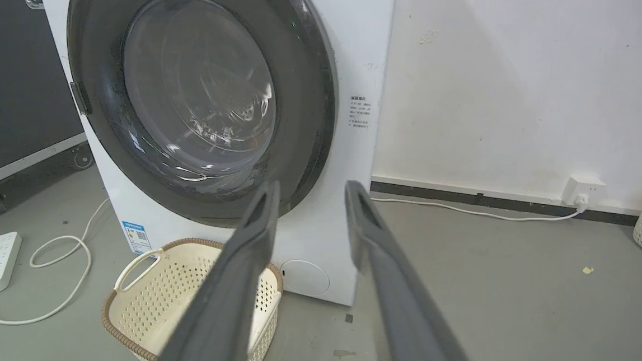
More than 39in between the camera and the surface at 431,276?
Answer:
no
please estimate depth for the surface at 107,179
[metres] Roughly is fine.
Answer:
approx. 0.60m
